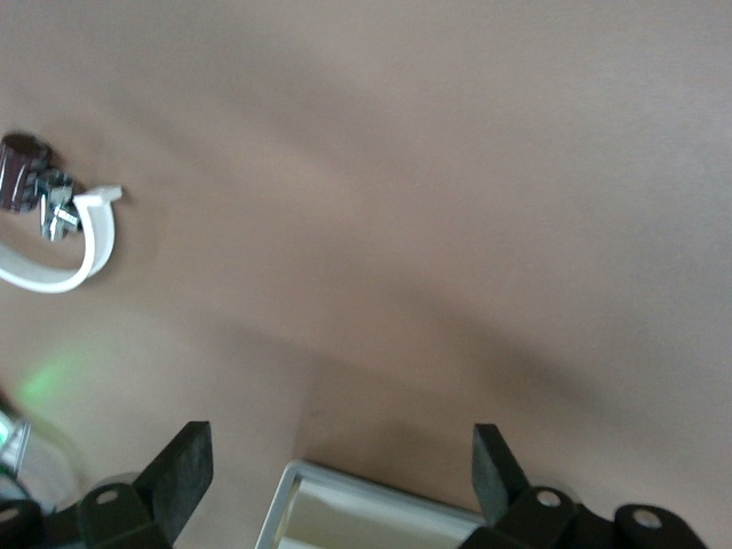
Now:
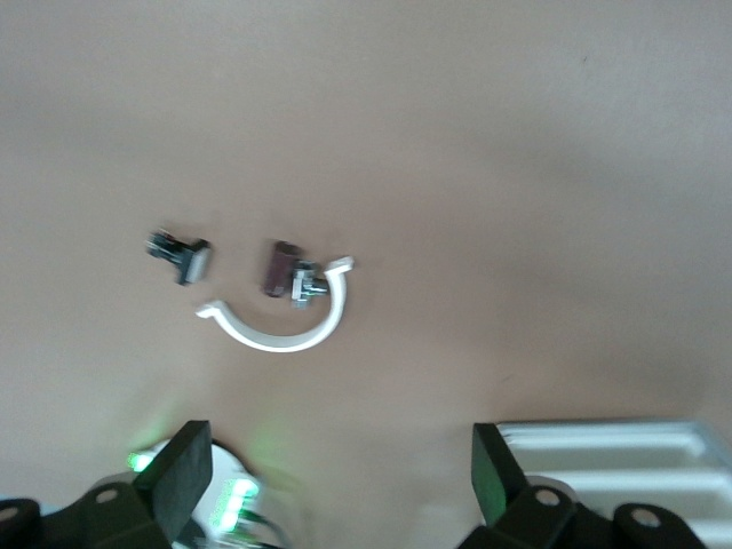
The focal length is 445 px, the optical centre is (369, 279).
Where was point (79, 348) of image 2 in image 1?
out of view
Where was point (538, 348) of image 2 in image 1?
[360, 392]
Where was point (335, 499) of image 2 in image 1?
[112, 473]
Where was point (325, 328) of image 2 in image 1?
[77, 275]
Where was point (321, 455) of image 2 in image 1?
[95, 422]
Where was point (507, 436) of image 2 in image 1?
[301, 481]
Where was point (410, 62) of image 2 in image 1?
out of view
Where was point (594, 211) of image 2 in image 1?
[465, 235]
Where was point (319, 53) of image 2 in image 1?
out of view
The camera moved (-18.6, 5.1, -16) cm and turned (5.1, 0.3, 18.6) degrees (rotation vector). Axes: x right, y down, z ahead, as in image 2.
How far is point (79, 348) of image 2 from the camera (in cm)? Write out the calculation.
In image 1: out of view, so can't triangulate
Depth ≈ 59.8 cm
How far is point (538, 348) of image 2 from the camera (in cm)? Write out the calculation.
In image 1: (360, 392)
Lens distortion: small
With the camera's turn undone = (360, 392) rotated by (-5.1, -0.3, -18.6) degrees = (401, 432)
Disparity in x = 401 - 538 = -137 px
Pixels from centre = 401 - 369 = 32 px
Depth = (focal length * move right - pixels from centre * move ahead) / disparity = (445 * (-18.6) - 32 * (-16)) / (-137) = (-8277 - (-512)) / (-137) = -7765 / (-137) = 56.7 cm
